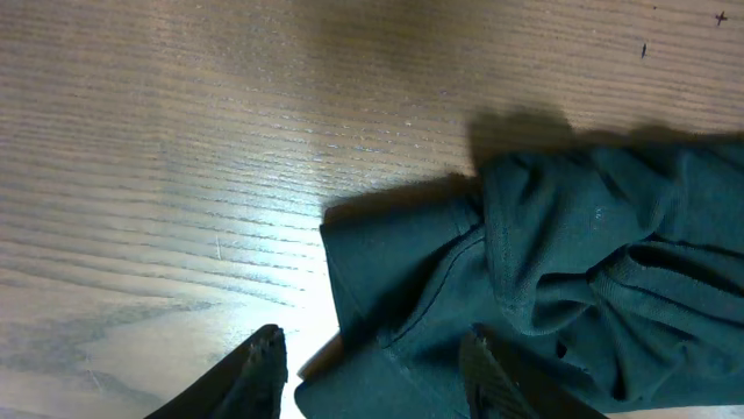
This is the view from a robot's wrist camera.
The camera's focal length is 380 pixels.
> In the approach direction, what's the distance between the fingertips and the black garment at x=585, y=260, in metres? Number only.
0.068
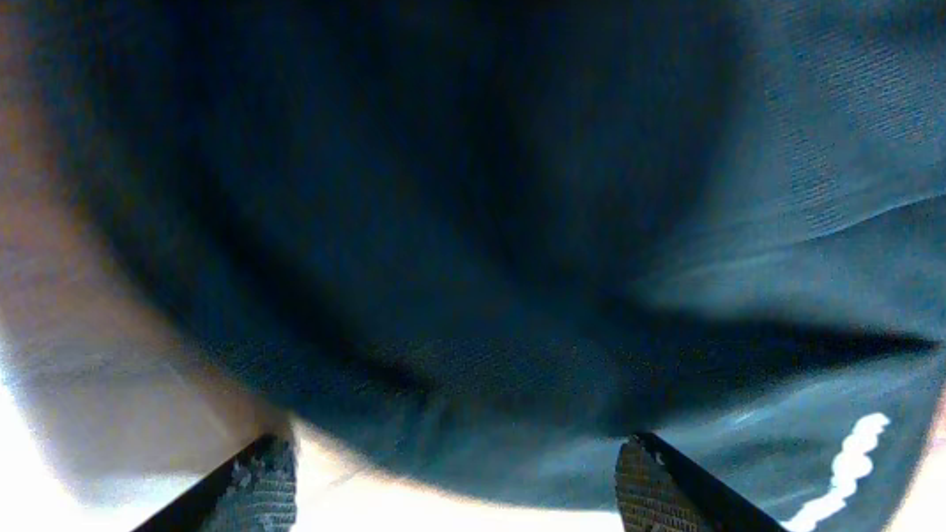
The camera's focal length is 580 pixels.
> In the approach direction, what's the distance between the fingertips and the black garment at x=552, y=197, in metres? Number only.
0.017
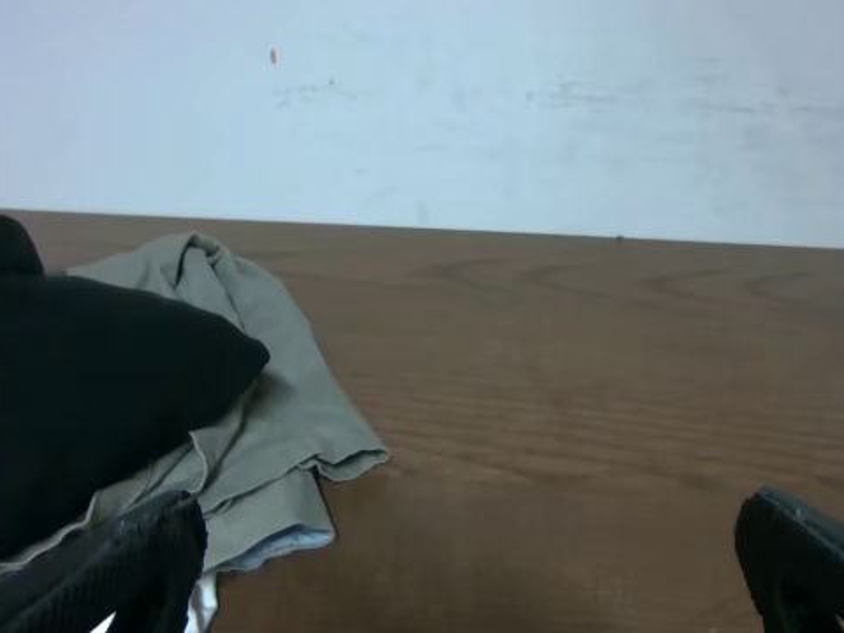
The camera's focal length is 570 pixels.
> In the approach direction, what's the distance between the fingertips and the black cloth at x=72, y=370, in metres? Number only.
0.154
